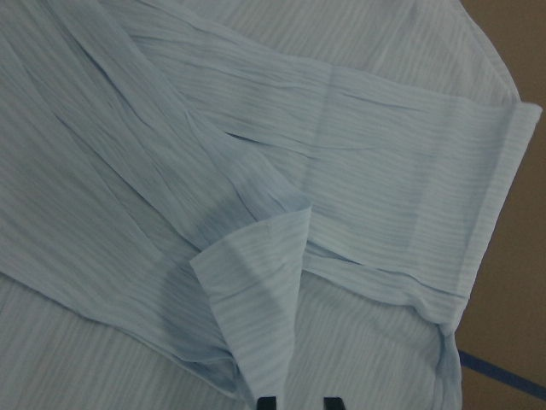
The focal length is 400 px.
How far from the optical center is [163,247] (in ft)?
0.729

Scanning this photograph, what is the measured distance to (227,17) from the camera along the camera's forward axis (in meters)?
0.249

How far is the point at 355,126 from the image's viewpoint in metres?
0.275

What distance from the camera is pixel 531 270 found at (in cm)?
32.8

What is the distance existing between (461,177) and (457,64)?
9.1cm

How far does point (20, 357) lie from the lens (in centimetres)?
19.4

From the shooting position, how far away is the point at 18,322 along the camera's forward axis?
195 millimetres

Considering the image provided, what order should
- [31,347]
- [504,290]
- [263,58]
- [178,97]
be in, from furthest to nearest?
1. [504,290]
2. [263,58]
3. [178,97]
4. [31,347]

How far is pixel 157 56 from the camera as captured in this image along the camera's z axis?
23.0cm

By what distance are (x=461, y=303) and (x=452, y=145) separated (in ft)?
0.388

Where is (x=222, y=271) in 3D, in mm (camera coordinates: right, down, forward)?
(-27, 34, 212)

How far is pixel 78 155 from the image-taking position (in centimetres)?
21.0

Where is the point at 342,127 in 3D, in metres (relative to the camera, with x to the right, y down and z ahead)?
(0.047, -0.054, 0.272)

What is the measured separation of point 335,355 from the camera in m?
0.255

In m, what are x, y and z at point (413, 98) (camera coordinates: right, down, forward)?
(0.104, -0.081, 0.296)

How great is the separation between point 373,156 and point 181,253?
0.481 ft

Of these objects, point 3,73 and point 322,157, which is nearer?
point 3,73

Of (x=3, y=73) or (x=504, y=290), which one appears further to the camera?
(x=504, y=290)

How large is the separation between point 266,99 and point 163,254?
115 mm

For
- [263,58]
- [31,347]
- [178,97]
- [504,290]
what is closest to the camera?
[31,347]

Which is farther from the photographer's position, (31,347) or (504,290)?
(504,290)

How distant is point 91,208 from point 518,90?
1.139ft

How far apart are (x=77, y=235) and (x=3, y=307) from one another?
48 millimetres
